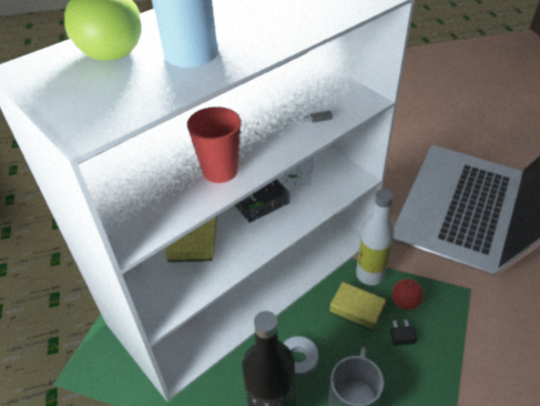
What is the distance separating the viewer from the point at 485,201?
3.952ft

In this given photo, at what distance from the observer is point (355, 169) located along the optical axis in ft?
3.395

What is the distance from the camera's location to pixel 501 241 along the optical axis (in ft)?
3.684

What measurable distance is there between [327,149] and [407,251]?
0.927 ft

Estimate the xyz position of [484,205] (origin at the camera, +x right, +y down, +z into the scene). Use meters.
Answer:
(0.493, 0.006, 1.195)

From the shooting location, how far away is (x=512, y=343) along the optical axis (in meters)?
0.969

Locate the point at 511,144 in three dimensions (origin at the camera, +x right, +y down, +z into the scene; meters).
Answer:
(0.635, -0.153, 1.359)

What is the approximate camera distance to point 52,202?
0.750 m

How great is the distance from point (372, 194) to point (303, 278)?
8.65 inches

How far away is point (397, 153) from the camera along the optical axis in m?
1.348

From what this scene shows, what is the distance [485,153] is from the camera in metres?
1.338

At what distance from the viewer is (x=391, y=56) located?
2.734ft

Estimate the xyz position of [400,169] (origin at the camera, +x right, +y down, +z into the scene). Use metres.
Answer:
(0.327, -0.084, 1.307)

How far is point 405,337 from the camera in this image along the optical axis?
96.3cm

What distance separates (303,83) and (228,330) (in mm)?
471

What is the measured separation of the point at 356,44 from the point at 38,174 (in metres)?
0.526
